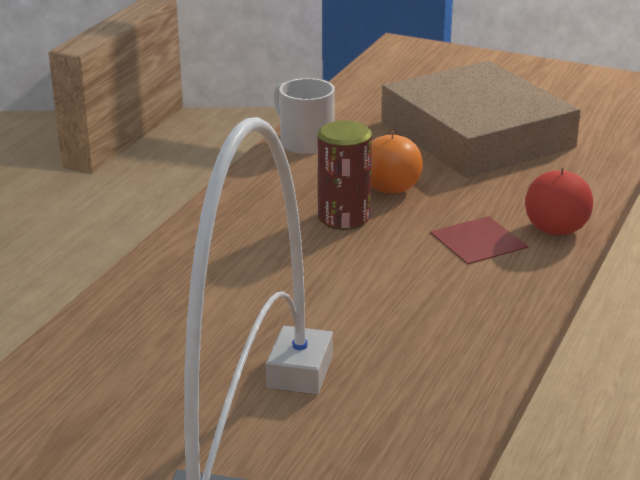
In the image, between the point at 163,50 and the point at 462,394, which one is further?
the point at 163,50

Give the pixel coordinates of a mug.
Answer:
[303, 112]

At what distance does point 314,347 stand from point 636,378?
1.696m

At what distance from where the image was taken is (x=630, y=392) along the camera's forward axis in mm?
2790

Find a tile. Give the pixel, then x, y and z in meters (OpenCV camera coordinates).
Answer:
[478, 240], at (0.193, 0.001, 1.558)

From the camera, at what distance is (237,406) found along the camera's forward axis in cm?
127.4

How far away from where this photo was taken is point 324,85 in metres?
1.794

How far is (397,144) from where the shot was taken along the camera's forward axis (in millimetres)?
1634

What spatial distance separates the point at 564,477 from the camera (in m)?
2.545

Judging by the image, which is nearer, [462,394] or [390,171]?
[462,394]

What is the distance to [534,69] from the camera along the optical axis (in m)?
2.041

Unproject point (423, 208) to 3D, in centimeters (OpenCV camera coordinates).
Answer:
(13.2, -4.0, 163.5)

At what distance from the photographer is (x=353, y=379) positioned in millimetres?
1313

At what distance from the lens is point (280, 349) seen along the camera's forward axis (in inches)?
51.25

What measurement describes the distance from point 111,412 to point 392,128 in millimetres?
735

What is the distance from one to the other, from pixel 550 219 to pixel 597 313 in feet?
5.221

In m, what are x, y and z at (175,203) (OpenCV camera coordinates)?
(-0.401, -0.101, 3.563)

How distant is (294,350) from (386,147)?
418 mm

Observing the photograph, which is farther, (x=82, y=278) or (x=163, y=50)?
(x=163, y=50)
